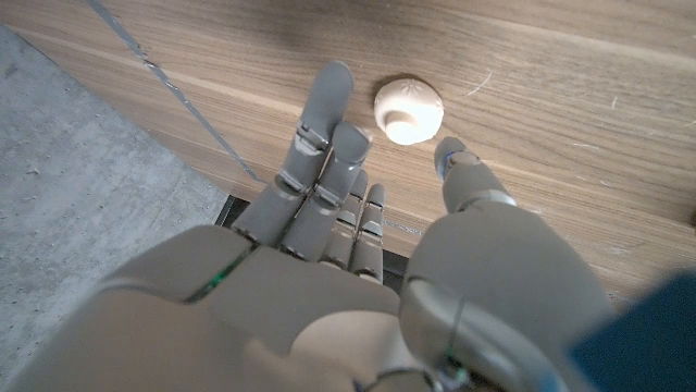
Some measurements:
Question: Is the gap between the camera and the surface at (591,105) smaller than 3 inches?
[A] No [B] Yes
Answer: A

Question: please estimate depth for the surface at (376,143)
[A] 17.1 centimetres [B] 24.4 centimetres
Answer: B

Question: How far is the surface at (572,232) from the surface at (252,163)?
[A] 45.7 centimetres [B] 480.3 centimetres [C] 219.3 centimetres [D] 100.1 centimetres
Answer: A

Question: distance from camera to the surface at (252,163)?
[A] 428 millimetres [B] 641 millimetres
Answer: A

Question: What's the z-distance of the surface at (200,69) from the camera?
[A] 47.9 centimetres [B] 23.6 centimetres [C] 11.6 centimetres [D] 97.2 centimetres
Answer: B

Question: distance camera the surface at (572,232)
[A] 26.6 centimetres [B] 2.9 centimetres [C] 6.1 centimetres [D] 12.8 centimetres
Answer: A

